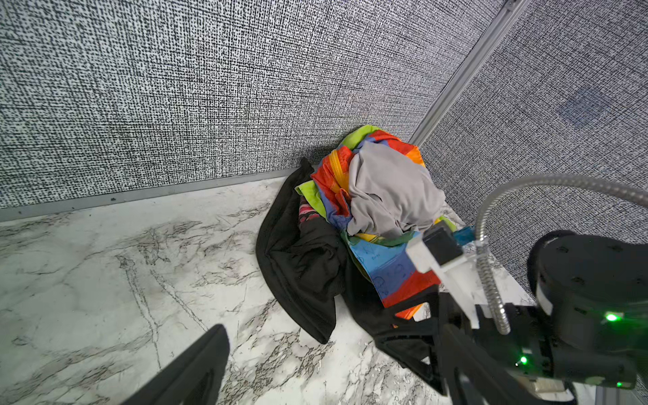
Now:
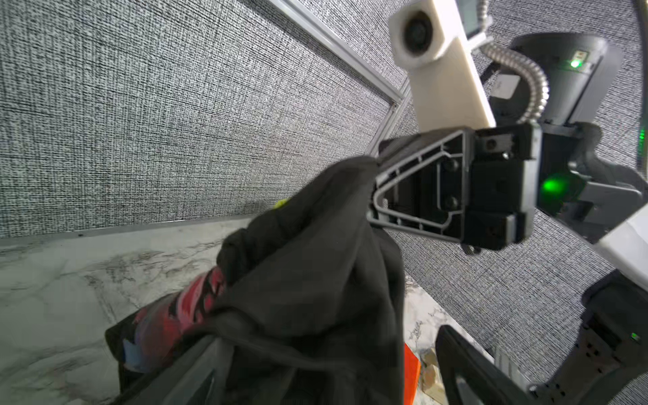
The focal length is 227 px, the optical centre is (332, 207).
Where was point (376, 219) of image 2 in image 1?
moved
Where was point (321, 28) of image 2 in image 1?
out of view
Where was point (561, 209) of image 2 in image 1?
moved
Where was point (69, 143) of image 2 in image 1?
[63, 84]
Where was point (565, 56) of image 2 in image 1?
moved
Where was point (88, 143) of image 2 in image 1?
[87, 83]
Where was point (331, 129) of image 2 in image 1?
[409, 46]
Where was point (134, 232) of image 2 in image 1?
[168, 196]
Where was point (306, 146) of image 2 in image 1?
[371, 75]
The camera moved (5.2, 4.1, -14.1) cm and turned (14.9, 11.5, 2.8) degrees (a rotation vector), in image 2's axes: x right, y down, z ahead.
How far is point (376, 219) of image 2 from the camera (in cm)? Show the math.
In image 1: it moved, so can't triangulate
Depth by eye ≈ 11.7 cm
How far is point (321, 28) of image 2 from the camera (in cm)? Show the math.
In image 1: out of view, so can't triangulate
Depth by eye ≈ 47.3 cm
